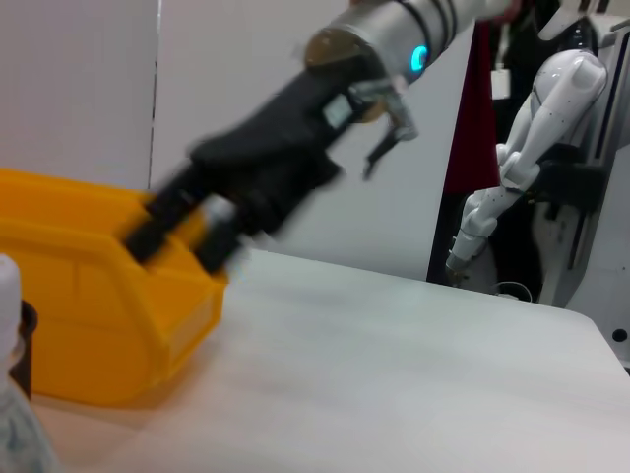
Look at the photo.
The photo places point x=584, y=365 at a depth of twenty-three inches.
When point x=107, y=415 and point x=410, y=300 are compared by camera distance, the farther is point x=410, y=300.
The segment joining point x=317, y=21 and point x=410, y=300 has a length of fourteen inches.
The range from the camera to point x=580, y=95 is sixty-eight inches.
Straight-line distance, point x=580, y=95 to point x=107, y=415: sixty-seven inches.
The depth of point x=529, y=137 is seventy-one inches.
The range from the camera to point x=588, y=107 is sixty-nine inches.
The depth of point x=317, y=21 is thirty inches.
